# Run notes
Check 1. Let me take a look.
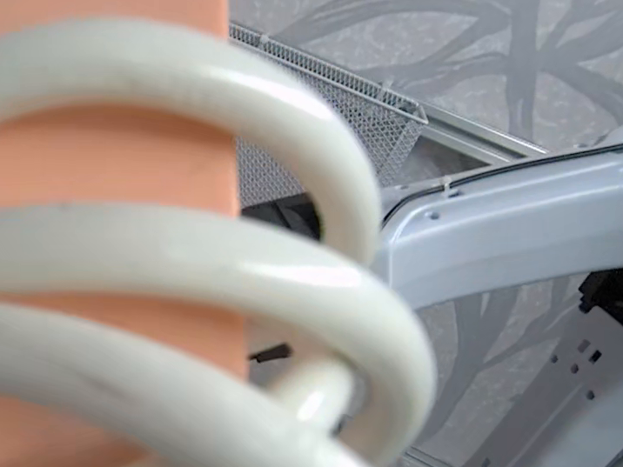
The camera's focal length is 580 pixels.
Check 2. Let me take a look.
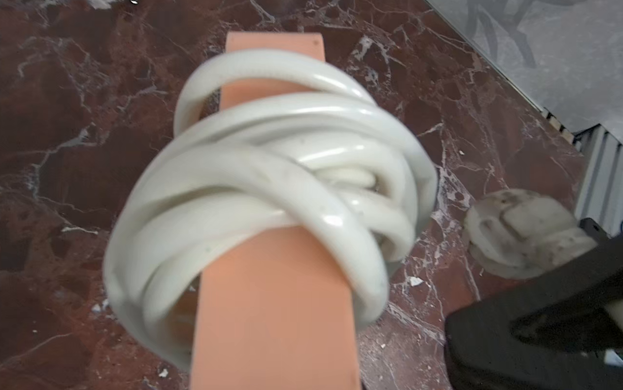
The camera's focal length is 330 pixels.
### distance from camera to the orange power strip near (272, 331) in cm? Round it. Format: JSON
{"result_cm": 6}

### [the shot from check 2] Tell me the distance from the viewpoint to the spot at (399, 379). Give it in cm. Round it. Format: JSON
{"result_cm": 33}

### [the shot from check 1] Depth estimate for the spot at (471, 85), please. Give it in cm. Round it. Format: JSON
{"result_cm": 74}

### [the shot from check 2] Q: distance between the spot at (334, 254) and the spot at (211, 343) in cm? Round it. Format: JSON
{"result_cm": 3}

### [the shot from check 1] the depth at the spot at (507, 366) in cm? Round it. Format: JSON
{"result_cm": 84}

